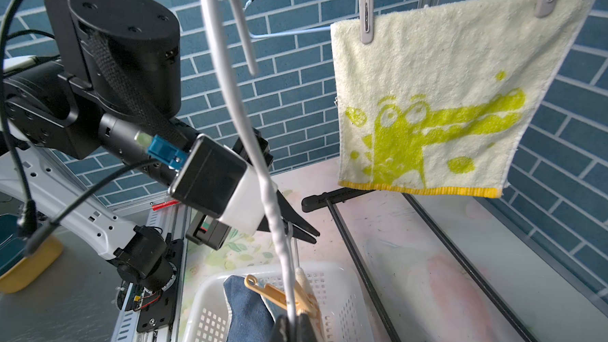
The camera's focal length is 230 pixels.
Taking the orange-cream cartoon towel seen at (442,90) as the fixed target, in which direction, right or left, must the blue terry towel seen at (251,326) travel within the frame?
right
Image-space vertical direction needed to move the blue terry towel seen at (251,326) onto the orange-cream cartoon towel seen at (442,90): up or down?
up
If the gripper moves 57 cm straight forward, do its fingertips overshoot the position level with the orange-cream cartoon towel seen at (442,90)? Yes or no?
yes
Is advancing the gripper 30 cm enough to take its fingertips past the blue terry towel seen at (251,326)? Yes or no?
yes
